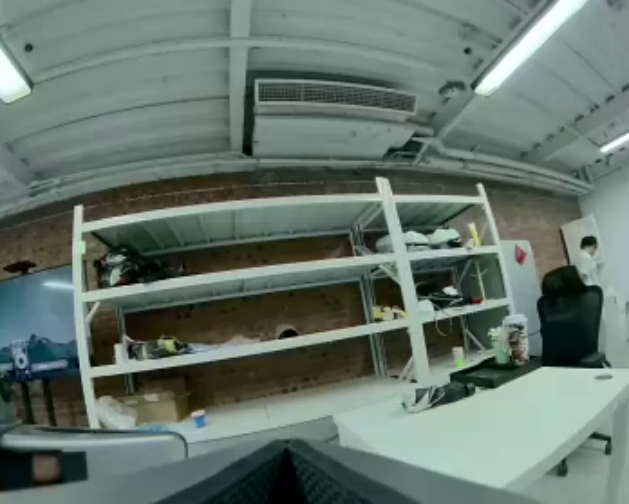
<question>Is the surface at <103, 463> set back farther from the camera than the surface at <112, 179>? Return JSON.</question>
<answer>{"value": false}</answer>
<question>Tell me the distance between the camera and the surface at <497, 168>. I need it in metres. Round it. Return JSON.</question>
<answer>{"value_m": 3.0}</answer>
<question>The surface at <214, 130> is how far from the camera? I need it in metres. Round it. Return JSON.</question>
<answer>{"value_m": 2.3}</answer>
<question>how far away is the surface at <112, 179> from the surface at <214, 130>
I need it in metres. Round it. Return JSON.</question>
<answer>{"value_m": 1.0}</answer>
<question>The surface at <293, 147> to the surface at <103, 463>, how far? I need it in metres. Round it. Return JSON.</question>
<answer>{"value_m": 2.4}</answer>
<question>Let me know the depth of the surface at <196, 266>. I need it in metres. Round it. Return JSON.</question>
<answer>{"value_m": 2.0}</answer>
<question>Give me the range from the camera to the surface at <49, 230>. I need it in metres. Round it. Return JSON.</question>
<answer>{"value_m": 1.8}</answer>
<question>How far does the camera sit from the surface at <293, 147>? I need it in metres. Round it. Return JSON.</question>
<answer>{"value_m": 2.3}</answer>
